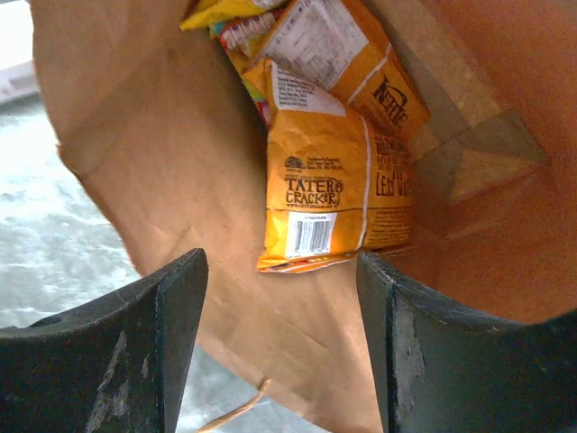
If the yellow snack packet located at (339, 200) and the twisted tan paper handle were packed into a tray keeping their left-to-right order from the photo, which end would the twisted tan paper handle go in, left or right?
Left.
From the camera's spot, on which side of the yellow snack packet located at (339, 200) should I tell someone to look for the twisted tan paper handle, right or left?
Left.
